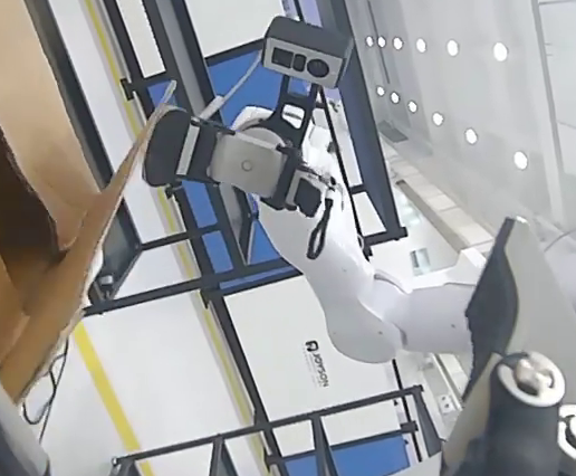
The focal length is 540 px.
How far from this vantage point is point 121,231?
4.701ft

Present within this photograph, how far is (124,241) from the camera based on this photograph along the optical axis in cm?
143.0

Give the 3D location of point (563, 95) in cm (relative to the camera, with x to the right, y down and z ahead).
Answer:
(261.6, -135.4, 518.2)

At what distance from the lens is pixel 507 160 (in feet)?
19.378

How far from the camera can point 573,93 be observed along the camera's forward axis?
5.074 meters

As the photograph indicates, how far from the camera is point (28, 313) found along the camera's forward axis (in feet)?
0.898

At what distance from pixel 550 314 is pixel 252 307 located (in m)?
3.406

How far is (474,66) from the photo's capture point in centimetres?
579.8

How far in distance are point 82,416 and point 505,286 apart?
1.882 m

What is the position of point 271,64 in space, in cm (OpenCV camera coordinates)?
(-1.3, -13.8, 41.9)

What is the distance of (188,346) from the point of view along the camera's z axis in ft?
9.507

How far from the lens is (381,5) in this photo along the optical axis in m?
6.023

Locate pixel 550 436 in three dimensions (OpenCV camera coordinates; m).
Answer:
(0.035, 0.026, 0.075)

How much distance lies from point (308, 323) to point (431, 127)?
377.7 centimetres

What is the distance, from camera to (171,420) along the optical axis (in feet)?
7.846
